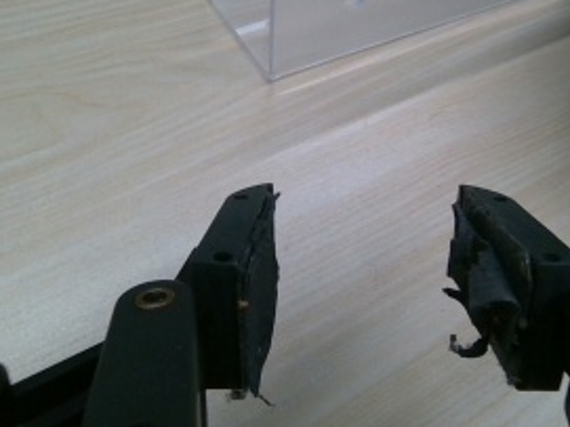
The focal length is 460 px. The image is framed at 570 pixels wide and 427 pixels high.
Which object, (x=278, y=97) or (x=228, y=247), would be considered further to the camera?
(x=278, y=97)

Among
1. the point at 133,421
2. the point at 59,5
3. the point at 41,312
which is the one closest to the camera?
the point at 133,421

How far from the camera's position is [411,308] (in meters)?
0.146

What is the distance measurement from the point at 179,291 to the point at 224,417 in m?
0.070

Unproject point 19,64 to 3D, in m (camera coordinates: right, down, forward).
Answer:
(-0.106, -0.060, 0.192)

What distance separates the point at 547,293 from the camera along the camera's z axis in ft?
0.231

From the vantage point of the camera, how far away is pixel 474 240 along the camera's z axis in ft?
0.299

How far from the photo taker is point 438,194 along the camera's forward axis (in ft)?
0.553

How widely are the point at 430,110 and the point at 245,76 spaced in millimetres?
80

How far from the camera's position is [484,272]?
0.083m

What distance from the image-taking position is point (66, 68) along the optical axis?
19.2 cm

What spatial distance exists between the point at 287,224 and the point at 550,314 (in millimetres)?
99

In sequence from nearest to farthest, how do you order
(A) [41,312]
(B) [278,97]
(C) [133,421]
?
(C) [133,421] → (A) [41,312] → (B) [278,97]

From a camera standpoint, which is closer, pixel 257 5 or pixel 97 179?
pixel 97 179

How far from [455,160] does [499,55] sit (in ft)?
0.242

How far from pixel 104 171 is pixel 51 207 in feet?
0.067

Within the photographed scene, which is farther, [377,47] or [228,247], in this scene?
[377,47]

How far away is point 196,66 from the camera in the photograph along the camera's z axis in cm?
19.6

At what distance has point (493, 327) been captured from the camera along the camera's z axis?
82 millimetres

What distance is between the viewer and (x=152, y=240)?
0.155 m

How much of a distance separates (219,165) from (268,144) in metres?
0.021

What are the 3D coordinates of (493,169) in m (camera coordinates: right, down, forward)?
(0.084, -0.018, 0.176)

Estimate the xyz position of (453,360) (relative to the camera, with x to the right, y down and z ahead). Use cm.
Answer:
(5.2, 4.6, 13.8)
